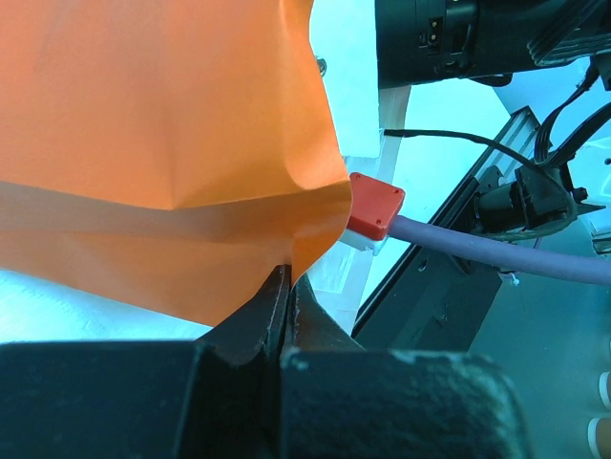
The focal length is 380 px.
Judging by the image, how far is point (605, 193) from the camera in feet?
1.283

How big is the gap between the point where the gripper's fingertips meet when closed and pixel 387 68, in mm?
102

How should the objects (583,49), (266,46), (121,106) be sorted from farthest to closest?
(583,49), (121,106), (266,46)

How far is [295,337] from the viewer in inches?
3.19

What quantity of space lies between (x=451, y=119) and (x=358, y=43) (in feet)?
1.740

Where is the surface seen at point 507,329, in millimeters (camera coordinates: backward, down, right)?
(-518, 133, 284)

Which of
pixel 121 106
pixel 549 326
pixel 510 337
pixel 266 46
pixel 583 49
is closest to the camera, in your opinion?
pixel 266 46

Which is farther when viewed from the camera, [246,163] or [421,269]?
[421,269]

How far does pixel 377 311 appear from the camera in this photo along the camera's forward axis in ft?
1.341

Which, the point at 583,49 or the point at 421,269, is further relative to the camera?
the point at 421,269

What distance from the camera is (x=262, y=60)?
93 millimetres

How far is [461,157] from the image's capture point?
22.17 inches

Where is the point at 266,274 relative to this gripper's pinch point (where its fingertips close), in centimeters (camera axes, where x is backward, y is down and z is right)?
(0.5, -0.1, -0.9)

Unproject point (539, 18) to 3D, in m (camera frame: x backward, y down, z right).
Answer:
(-0.148, -0.086, 0.095)

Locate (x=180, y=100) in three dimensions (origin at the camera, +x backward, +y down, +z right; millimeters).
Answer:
(-104, -37, -34)

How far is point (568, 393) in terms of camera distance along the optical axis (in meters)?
0.555

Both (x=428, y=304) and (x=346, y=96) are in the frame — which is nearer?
(x=346, y=96)

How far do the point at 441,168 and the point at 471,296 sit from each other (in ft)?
0.591

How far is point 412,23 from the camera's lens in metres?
0.153

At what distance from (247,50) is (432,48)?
0.332 feet

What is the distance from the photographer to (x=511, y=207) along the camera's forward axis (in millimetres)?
481

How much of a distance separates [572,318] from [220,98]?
0.719 metres

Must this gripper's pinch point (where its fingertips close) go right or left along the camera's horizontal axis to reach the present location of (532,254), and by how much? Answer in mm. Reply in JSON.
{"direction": "right", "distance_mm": 72}

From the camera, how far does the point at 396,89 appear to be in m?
0.200

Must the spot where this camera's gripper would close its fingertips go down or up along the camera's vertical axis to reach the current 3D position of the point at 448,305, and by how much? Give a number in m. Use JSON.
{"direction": "down", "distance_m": 0.072}

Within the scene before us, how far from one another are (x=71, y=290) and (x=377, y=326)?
0.288m

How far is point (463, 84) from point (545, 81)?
0.168 meters
